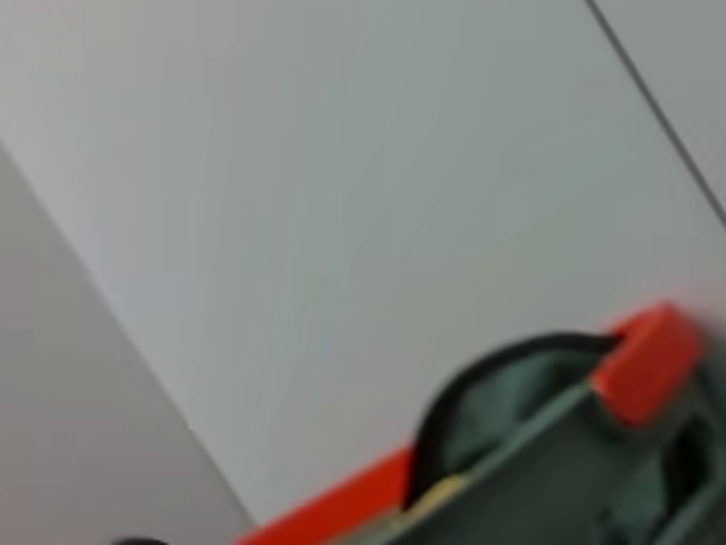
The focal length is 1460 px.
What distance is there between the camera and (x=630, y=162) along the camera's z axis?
612mm

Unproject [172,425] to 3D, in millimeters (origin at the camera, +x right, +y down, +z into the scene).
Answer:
(-114, 93, 892)

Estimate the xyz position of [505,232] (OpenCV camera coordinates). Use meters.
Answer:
(0.065, -0.019, 0.669)

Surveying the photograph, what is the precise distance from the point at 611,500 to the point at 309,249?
310 millimetres

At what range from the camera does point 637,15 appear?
0.588 metres

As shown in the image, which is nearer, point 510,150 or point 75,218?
point 510,150

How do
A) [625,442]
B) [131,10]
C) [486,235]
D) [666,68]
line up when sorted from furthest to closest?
[131,10] → [486,235] → [666,68] → [625,442]

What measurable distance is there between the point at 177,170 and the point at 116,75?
0.059 m

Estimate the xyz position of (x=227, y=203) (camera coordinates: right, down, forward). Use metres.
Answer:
(-0.072, -0.036, 0.800)

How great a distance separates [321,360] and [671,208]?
25.2 centimetres

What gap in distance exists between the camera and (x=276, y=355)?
0.819 metres

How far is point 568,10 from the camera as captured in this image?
2.001 ft

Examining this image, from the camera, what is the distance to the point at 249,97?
2.488 ft

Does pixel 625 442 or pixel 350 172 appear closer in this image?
pixel 625 442

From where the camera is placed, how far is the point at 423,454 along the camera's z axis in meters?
0.694

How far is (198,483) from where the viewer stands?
2.905 ft

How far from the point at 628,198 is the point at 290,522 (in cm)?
26.8

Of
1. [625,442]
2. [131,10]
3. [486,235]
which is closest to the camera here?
[625,442]

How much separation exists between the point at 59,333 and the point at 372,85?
0.938ft

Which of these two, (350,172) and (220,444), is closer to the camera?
(350,172)

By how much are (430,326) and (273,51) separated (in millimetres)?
154

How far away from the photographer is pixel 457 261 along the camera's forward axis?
69.7cm

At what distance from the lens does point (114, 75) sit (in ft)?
2.703
